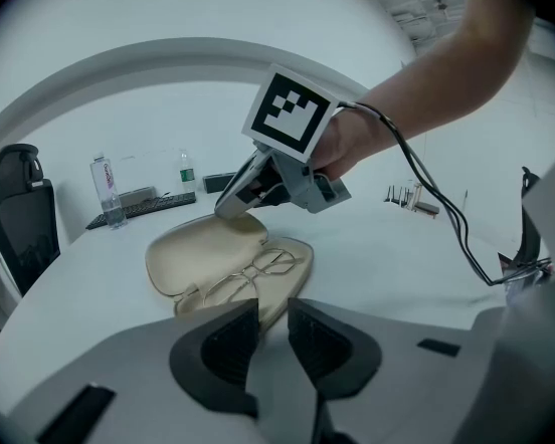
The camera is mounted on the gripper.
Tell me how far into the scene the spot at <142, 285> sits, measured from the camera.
around 0.157 m
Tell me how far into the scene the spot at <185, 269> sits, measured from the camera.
around 0.162 m
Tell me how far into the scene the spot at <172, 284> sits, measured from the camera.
around 0.147 m
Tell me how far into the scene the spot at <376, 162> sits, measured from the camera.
around 1.423 m
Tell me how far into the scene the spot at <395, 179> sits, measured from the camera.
around 1.755 m
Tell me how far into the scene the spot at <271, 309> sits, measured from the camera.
around 0.129 m
